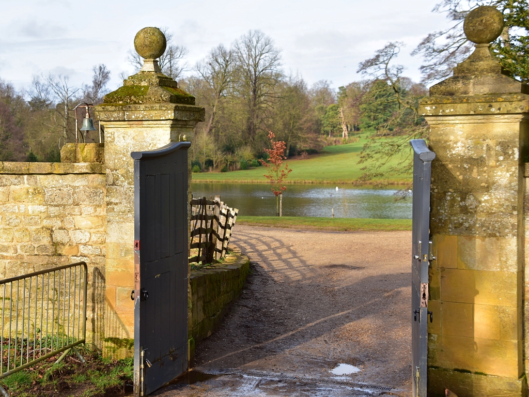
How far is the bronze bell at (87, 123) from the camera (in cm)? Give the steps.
Endpoints: (79, 129), (96, 129)
Real span ≈ 24.2 cm
Apparent span = 96 - 79 = 17 px
Focal length ≈ 510 px
Depth = focal length * real span / apparent span = 510 * 24.2 / 17 = 726.0 cm
